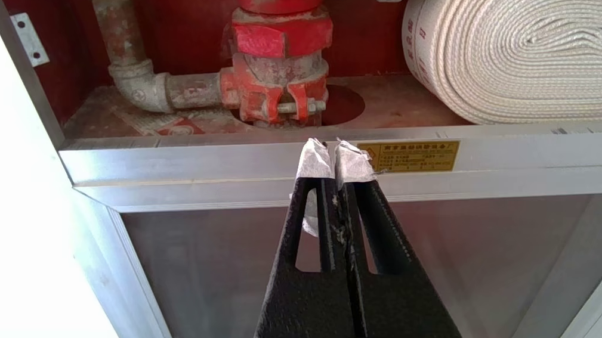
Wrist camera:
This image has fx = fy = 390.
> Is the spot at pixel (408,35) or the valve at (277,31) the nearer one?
Out of the spot at pixel (408,35) and the valve at (277,31), closest to the camera is the valve at (277,31).
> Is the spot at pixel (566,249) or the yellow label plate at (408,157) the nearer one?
Out of the spot at pixel (566,249) and the yellow label plate at (408,157), closest to the camera is the yellow label plate at (408,157).
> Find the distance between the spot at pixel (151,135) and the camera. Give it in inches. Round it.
The distance from the camera to the spot at pixel (151,135) is 15in.
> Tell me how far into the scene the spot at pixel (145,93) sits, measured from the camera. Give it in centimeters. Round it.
The camera is separated from the spot at pixel (145,93) by 39cm.
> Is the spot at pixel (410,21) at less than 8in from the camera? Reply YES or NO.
NO
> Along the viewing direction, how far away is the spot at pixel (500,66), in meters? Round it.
The distance from the camera to the spot at pixel (500,66) is 0.35m.
